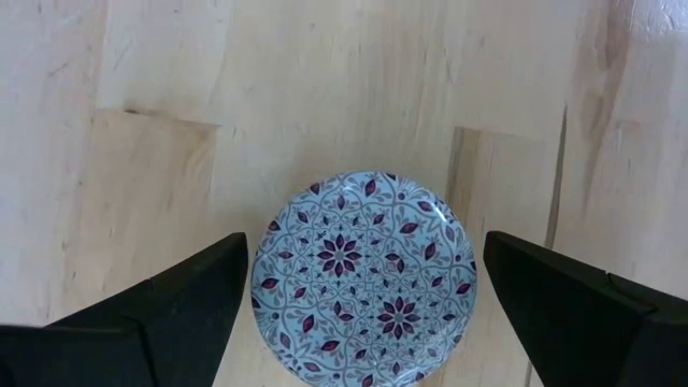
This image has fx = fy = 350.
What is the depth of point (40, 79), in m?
0.12
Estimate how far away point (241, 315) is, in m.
0.13
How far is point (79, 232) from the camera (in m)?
0.12
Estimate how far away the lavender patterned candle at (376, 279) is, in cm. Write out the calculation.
Real size ~ 5.8 cm
Edge pixels: (252, 279), (476, 279)
Size in the image = 476 - 252 = 224 px
Depth = focal length * real size / size in the image = 350 * 5.8 / 224 = 9.1 cm
